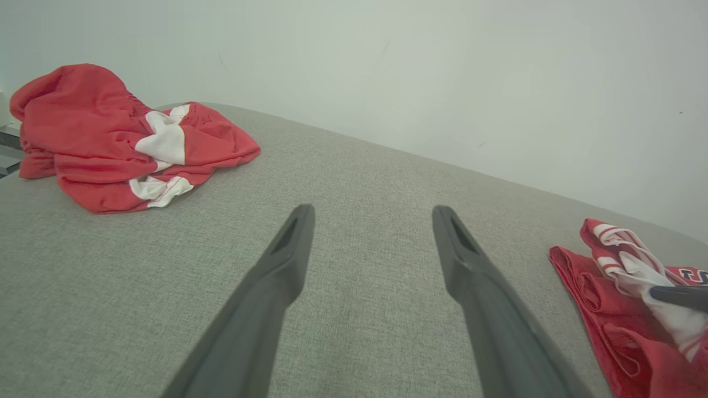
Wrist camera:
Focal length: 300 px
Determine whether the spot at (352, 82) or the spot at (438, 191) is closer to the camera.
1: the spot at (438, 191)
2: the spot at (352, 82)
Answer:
1
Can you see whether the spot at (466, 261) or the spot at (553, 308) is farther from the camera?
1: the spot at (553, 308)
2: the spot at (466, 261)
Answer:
1
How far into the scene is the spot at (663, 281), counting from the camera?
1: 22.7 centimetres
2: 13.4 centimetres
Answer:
1
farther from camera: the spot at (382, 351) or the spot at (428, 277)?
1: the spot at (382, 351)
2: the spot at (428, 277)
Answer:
2
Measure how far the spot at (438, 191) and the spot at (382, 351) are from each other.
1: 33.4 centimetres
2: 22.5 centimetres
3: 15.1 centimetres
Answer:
2
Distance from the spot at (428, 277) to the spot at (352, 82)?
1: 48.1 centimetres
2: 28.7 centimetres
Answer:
1
